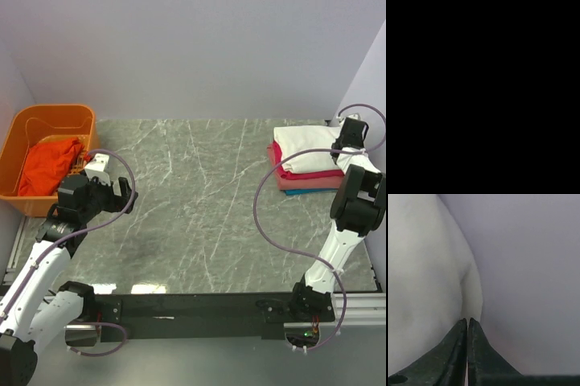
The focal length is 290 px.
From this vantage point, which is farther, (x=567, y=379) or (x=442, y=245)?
(x=442, y=245)

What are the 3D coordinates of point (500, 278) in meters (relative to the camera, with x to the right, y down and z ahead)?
(0.008, -0.006, 0.143)

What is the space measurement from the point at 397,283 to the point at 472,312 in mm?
43

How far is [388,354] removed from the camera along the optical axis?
0.430 ft

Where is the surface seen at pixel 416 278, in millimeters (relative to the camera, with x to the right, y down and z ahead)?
(-31, -5, 130)

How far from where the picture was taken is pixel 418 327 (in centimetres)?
13.7

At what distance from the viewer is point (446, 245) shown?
13.2cm

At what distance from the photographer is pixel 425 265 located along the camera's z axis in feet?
0.426

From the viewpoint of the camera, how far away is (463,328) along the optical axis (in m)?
0.130

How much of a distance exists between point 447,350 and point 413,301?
0.041 metres

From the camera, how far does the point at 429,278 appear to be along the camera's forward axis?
0.433ft

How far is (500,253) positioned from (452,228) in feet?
0.084

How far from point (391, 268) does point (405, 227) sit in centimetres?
1.9

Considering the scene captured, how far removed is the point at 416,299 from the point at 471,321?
2.9 centimetres

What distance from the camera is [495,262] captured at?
140mm

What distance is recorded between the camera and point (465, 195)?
130mm

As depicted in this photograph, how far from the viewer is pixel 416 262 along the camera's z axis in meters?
0.128

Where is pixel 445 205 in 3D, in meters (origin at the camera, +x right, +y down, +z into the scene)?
(-0.018, -0.040, 0.136)

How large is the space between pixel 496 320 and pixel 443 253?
49 millimetres
